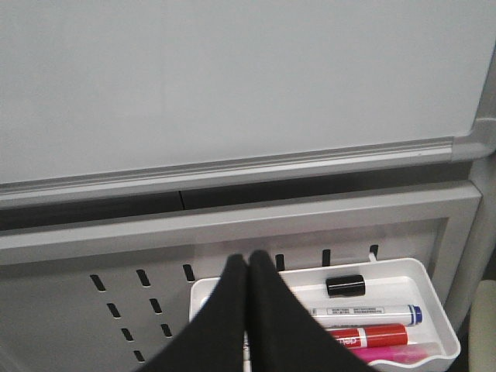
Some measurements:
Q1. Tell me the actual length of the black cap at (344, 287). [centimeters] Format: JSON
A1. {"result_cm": 3}

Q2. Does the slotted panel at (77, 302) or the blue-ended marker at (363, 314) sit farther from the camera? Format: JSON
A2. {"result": "slotted panel"}

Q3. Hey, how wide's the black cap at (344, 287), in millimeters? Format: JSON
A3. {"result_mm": 17}

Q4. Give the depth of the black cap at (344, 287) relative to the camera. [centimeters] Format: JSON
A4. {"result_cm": 32}

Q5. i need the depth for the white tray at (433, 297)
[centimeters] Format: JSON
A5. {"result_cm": 31}

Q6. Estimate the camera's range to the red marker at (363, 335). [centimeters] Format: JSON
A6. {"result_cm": 29}

